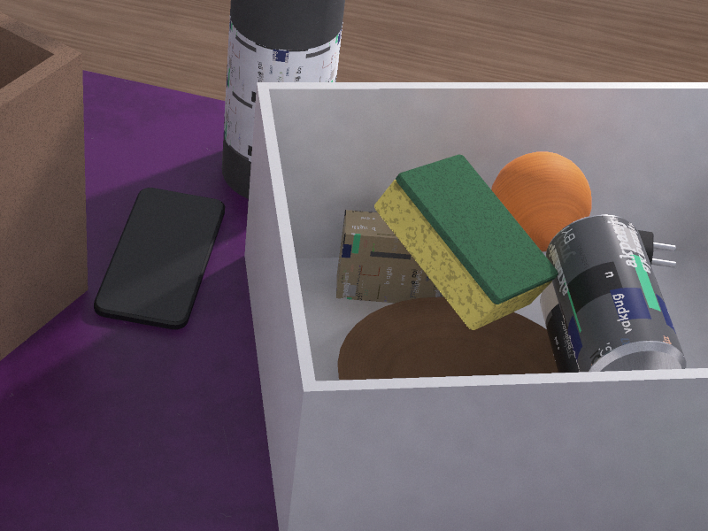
Give me the depth of the can @ 611,298. Report lengths in cm. -> 97.9 cm
I'd like the distance from the camera to pixel 562,511. Report lengths in cm. -> 100.5 cm
which of the sponge @ 465,240 and pixel 357,232 does the camera see from farther away -> pixel 357,232
Say the depth of the phone @ 160,258. Report lengths in cm. -> 119.6 cm
Range to pixel 272,334 (cm)? -> 104.3 cm
